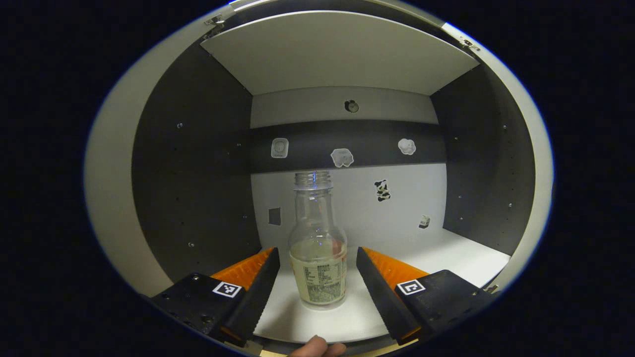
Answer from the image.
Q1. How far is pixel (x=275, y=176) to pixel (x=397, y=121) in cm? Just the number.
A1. 31.3

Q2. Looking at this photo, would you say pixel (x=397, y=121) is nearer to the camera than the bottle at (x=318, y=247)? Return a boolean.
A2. false

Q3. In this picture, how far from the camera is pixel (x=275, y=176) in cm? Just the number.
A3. 32.9

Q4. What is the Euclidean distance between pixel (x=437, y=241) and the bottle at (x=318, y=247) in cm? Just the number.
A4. 32.4

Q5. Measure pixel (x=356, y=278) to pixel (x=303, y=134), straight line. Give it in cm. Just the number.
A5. 33.1

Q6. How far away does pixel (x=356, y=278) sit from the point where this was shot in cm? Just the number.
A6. 21.0

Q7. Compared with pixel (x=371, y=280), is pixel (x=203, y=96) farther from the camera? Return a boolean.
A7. true

